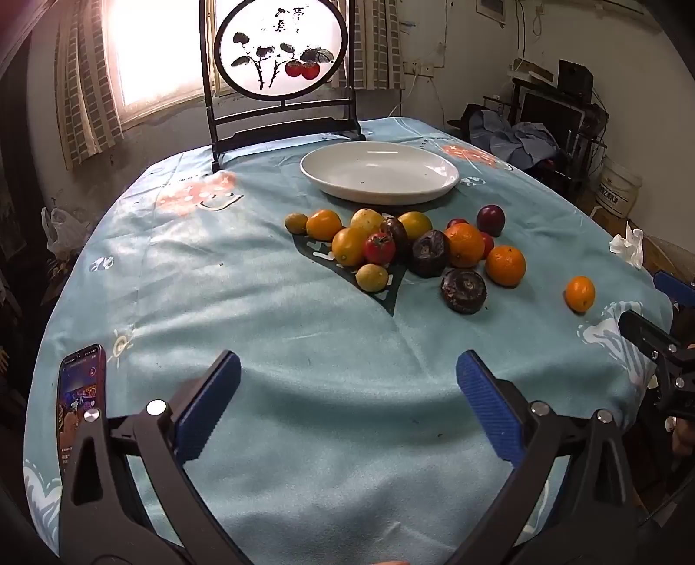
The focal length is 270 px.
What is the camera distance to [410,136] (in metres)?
0.609

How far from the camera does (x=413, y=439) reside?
5.50 inches

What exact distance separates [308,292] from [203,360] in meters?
0.111

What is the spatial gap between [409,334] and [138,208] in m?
0.474

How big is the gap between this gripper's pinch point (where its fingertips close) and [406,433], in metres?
0.075

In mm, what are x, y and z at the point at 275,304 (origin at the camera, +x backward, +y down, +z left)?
(-230, 25, 64)

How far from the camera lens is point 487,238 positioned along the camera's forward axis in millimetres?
265

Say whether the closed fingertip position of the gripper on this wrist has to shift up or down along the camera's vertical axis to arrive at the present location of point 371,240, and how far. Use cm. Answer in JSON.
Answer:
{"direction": "up", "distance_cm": 6.5}

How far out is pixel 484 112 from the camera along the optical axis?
39.74 inches

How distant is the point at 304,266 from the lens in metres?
0.267

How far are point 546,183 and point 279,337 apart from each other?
3.936ft

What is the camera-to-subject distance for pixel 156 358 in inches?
6.90

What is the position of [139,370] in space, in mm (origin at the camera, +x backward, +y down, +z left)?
(-166, 81, 177)

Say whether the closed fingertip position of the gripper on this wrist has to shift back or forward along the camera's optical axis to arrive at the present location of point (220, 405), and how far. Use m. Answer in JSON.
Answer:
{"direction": "back", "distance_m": 0.048}

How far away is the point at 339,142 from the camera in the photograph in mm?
605

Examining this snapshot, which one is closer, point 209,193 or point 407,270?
point 407,270

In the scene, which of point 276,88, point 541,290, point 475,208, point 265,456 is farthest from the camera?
point 276,88

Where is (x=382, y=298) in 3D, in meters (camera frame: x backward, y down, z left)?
(-0.233, 0.021, -0.031)

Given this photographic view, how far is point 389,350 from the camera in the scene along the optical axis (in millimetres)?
196

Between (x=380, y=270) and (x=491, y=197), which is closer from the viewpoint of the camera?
(x=380, y=270)

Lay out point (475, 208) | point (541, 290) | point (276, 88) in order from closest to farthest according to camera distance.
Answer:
1. point (541, 290)
2. point (475, 208)
3. point (276, 88)

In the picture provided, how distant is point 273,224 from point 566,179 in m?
1.124

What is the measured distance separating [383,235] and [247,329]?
142 mm

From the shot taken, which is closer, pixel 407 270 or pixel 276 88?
pixel 407 270

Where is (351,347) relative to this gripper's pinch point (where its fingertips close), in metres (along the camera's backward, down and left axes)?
(-0.069, 0.020, -0.003)

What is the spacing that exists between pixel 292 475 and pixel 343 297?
15.2cm

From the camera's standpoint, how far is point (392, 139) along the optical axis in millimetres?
592
